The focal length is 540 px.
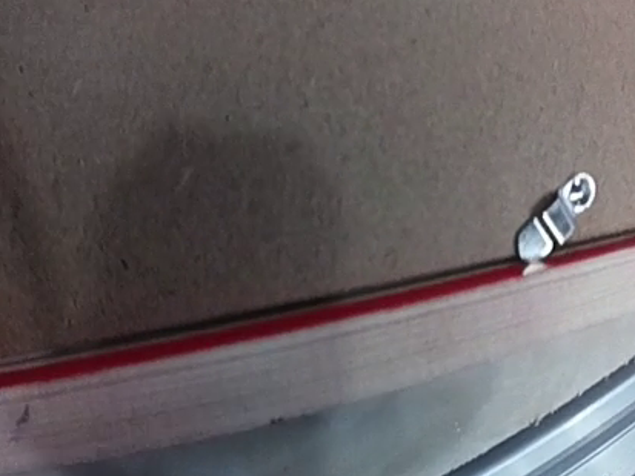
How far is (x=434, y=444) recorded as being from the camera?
0.118 m

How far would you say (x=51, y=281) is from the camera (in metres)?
0.082

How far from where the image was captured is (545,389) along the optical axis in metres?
0.126

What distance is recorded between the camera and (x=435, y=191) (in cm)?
10.2

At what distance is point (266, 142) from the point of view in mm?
91

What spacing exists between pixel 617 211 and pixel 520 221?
30 millimetres

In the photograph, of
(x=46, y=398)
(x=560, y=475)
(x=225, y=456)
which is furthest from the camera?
(x=560, y=475)

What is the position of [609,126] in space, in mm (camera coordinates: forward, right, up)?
(112, 68, 27)

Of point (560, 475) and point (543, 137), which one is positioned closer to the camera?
point (543, 137)

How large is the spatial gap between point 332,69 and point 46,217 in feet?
0.179

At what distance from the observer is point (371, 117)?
96 mm

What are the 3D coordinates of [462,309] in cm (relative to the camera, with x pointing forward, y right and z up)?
(10.1, 2.8, -1.4)

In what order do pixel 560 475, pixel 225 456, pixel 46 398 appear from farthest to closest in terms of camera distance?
pixel 560 475 → pixel 225 456 → pixel 46 398

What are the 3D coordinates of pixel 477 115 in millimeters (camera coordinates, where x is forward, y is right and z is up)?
(103, 31, 24)

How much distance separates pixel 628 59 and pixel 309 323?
0.097 meters

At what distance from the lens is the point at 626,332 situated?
0.439 feet

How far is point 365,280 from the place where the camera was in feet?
0.323

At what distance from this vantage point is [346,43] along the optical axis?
0.093 metres

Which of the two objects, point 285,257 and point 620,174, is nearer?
point 285,257

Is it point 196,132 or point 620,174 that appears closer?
point 196,132

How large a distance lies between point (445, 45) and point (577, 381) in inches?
3.67

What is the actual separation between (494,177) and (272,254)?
4.7 centimetres

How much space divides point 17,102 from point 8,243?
0.075 feet
